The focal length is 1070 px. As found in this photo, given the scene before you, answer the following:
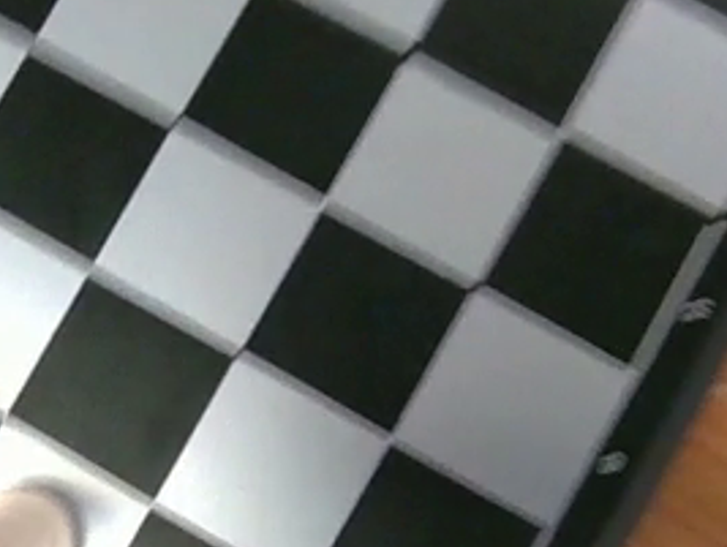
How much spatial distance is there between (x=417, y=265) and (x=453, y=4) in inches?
1.94

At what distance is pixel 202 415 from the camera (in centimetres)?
19.0

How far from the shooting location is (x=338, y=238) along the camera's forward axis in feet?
0.645

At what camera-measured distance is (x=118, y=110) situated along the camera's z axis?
0.199m

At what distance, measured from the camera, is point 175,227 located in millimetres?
196

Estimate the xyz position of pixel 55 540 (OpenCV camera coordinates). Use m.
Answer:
(-0.053, 0.046, 0.178)

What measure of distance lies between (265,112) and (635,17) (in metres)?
0.070

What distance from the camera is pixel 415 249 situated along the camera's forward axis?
0.197 meters

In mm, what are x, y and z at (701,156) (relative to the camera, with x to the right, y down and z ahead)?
(61, -21, 202)

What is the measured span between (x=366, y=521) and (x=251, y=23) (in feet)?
0.309

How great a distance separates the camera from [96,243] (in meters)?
0.195

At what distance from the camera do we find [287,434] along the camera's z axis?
190 mm

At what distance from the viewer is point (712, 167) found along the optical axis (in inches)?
7.94

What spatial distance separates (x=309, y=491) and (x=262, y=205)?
0.173 ft

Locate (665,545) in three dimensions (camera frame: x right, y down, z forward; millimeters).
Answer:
(58, 52, 205)

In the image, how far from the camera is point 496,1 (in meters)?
0.205

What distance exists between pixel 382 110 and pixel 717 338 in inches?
2.88

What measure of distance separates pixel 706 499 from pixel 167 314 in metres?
0.108
